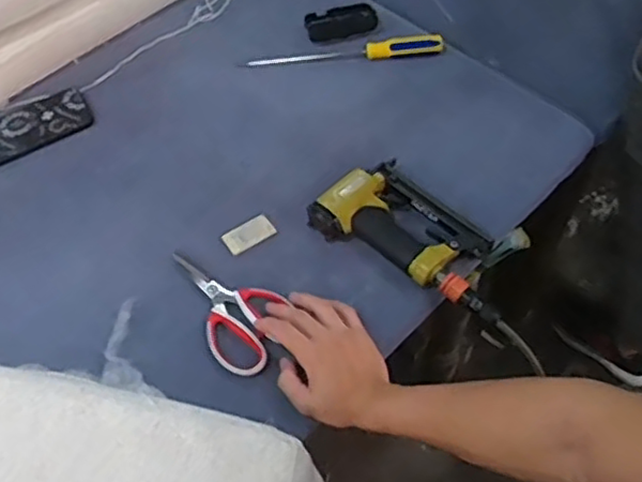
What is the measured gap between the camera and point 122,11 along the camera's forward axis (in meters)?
1.093

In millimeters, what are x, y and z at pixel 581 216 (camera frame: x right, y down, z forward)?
(709, -66, 1852)

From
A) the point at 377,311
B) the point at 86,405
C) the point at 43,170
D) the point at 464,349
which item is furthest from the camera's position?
the point at 464,349

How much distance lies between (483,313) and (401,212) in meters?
0.179

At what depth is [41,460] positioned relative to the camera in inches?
25.59

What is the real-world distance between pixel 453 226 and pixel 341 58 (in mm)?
350

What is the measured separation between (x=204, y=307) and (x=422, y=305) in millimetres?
256

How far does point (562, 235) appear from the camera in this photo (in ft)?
6.171

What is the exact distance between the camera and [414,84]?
1014 mm

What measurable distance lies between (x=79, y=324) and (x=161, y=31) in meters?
0.533

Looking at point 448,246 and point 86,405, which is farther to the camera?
point 448,246

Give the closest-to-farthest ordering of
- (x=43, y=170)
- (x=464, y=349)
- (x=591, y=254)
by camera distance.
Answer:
(x=43, y=170)
(x=464, y=349)
(x=591, y=254)

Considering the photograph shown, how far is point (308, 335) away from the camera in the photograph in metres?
0.752

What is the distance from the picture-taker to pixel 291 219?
890 millimetres

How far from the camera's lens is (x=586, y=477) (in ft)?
1.543

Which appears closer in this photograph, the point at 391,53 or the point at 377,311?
the point at 377,311

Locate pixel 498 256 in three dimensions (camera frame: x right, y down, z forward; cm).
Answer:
(26.4, 2.3, 101.9)

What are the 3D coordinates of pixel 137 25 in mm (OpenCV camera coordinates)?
(-299, -352, 1139)

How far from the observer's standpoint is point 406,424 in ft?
2.145

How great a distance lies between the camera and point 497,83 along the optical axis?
1012 millimetres

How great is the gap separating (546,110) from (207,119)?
49.6cm

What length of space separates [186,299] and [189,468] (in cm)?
23.6
